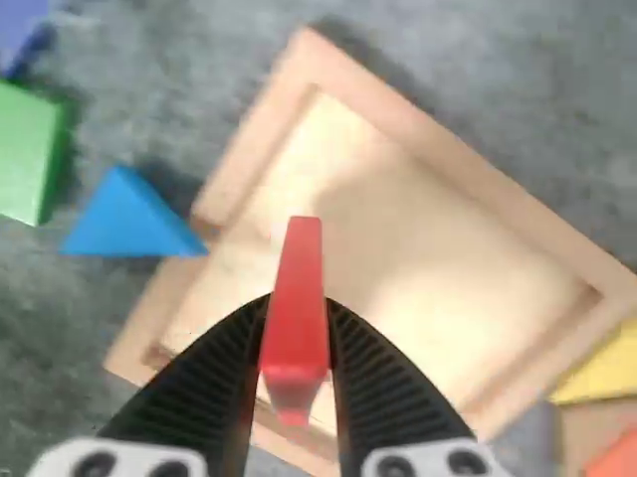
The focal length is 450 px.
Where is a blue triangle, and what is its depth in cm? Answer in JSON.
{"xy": [124, 220], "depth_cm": 11.8}
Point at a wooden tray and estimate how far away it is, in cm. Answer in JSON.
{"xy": [250, 130], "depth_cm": 11.5}
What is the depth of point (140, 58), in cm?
11.6
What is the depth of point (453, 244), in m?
0.133
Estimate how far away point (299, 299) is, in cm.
10.5
